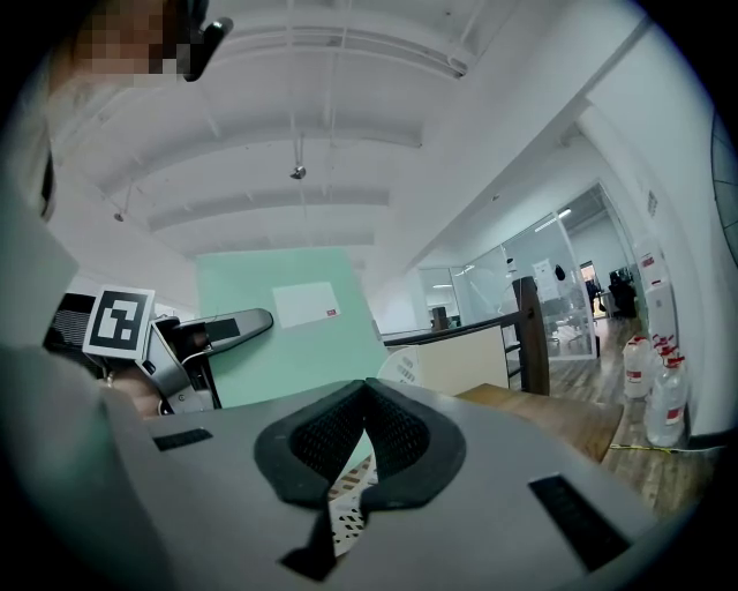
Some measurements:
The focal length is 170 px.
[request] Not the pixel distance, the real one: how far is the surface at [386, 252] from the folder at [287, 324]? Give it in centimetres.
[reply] 378 cm.
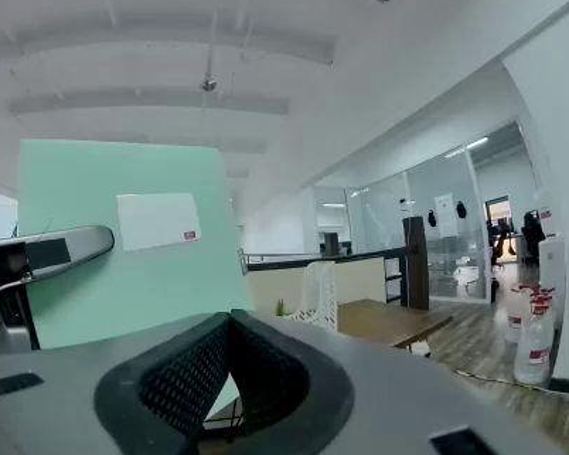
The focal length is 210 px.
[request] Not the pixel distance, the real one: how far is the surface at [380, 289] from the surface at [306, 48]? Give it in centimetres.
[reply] 289 cm.
